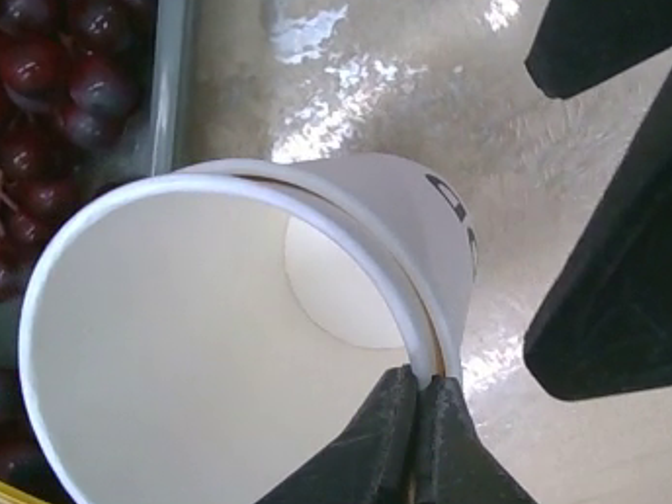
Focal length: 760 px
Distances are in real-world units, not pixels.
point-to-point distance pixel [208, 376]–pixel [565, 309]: 117 millimetres
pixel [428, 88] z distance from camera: 298 millimetres
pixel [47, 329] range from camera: 164 millimetres
